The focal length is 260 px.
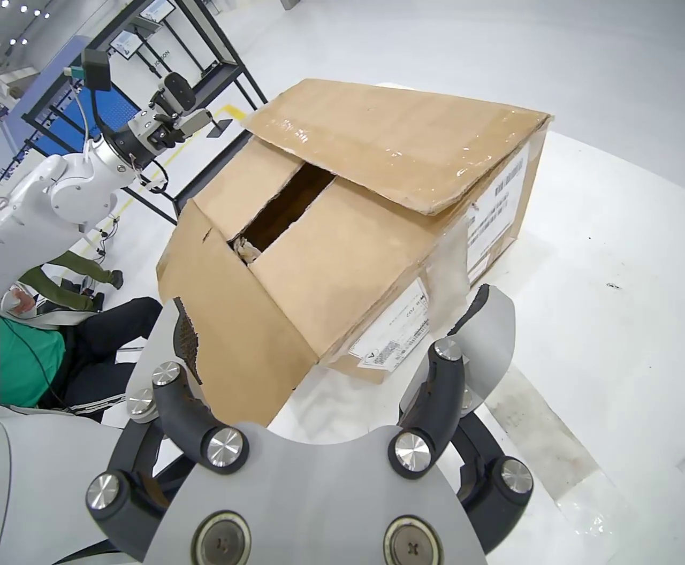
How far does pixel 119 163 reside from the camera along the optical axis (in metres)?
0.392

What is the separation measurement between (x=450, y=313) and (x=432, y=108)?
20.6cm

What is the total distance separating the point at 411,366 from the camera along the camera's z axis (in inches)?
11.33

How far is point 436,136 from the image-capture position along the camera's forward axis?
0.641 feet

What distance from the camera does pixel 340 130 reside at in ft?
0.827

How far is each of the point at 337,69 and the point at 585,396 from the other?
2626 millimetres

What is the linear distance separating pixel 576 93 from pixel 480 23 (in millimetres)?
997

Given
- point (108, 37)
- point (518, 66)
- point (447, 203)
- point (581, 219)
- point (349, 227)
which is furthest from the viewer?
point (518, 66)

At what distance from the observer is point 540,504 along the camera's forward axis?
7.54 inches

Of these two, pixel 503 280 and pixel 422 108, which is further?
pixel 503 280

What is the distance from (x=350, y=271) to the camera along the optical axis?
188mm

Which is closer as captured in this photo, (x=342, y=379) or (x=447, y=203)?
(x=447, y=203)

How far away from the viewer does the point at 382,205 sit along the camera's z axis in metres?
0.200

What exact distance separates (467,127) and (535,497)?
31.0 cm

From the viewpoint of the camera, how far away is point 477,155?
0.562 feet

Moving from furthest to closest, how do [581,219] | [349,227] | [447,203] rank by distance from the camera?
[581,219]
[349,227]
[447,203]

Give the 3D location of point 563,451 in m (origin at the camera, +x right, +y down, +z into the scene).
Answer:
(0.207, 0.150, 0.199)

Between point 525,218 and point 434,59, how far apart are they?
1.941m

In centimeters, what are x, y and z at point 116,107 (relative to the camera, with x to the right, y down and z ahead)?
(-242.0, -198.4, 286.6)

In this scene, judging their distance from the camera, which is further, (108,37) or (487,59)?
(487,59)

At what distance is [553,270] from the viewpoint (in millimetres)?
259

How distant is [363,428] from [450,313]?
0.161 m

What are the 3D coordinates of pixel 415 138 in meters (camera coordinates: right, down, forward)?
(0.073, -0.112, 0.204)
